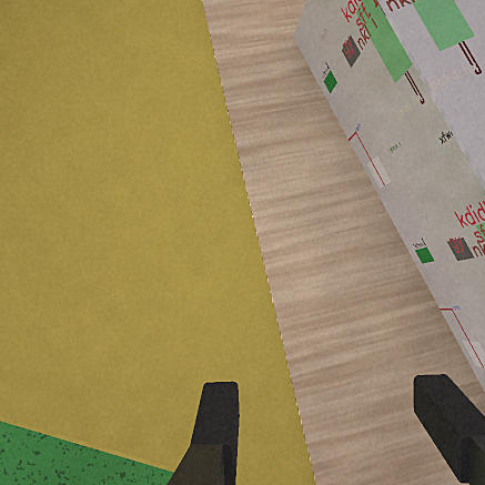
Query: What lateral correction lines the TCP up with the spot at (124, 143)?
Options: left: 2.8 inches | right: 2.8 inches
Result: left: 2.8 inches
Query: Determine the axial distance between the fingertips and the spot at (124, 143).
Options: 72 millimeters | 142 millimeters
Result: 72 millimeters
